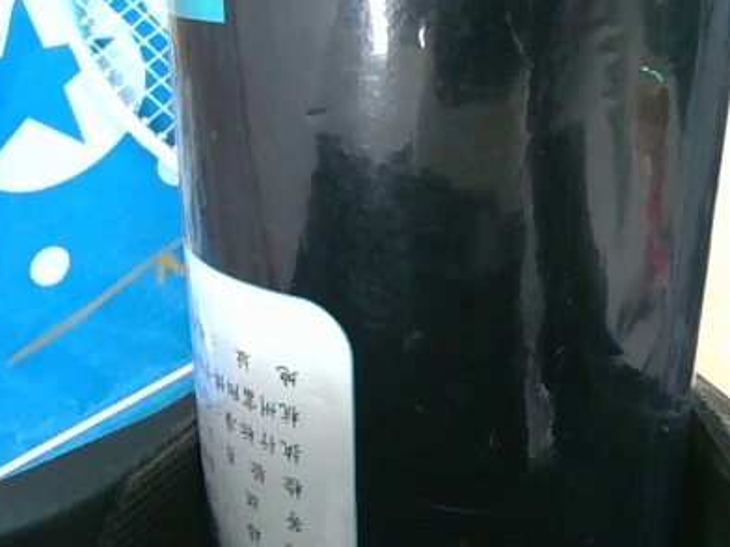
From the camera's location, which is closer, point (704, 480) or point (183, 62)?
point (183, 62)

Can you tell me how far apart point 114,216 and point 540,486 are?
0.934 ft

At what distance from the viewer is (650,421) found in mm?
85

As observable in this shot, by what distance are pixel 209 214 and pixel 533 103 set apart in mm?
34

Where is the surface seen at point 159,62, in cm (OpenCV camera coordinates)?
(-8.3, -8.8, 34.8)

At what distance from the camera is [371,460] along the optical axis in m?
0.082

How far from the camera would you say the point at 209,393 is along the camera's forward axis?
0.310ft

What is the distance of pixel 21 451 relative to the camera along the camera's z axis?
315 millimetres

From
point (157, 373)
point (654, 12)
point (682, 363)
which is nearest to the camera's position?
point (654, 12)

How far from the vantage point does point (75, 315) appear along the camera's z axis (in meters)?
0.329

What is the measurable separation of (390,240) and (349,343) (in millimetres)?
11

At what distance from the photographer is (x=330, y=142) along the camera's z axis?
0.071 m

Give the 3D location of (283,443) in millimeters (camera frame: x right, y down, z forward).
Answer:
(-8, 17, 86)

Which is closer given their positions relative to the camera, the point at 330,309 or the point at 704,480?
the point at 330,309

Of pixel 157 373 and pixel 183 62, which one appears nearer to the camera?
pixel 183 62

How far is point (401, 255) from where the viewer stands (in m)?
0.073

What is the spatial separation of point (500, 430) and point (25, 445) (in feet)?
0.901

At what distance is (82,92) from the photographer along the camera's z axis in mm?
358

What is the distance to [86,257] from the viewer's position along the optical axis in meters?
0.336

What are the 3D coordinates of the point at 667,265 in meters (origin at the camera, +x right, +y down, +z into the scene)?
(0.031, -0.001, 0.078)

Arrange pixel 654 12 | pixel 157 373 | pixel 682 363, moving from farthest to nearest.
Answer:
pixel 157 373 → pixel 682 363 → pixel 654 12

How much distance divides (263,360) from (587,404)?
3.3 centimetres
